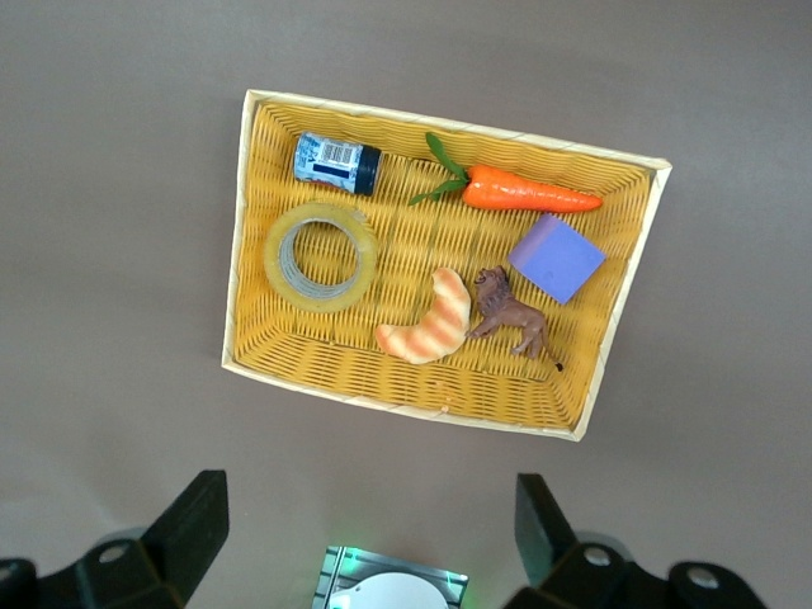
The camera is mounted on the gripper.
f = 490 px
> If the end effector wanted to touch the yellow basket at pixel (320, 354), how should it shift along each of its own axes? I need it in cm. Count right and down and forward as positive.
(-8.4, 3.8, 38.2)
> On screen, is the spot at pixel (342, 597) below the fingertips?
Yes.
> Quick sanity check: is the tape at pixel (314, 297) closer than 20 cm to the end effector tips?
No.
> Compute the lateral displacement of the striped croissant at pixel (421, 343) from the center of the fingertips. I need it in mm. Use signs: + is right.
27
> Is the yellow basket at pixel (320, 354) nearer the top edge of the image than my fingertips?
Yes.
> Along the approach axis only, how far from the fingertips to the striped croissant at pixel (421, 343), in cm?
35.4
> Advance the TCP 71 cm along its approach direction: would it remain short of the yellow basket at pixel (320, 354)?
No.
